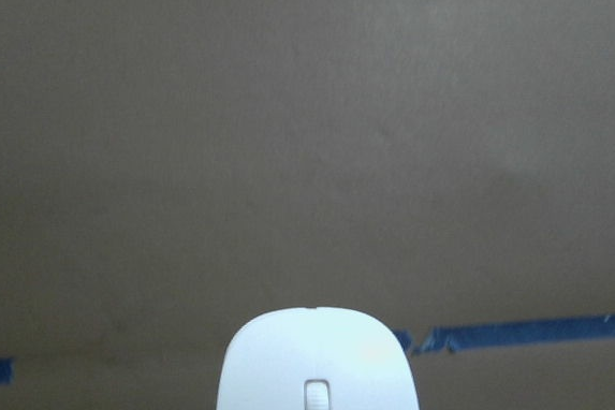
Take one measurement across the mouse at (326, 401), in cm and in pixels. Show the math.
Physical size ≈ 5.1 cm
Edges: (217, 401), (416, 401)
Size in the image = 416 - 217 = 199 px
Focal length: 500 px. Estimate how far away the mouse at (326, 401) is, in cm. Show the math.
Distance from the camera = focal length · physical size / size in the image = 500 · 5.1 / 199 = 12.8 cm
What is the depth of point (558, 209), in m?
0.221
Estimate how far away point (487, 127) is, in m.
0.224
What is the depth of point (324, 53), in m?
0.225
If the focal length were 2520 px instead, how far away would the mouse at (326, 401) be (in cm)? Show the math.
Distance from the camera = focal length · physical size / size in the image = 2520 · 5.1 / 199 = 64.6 cm
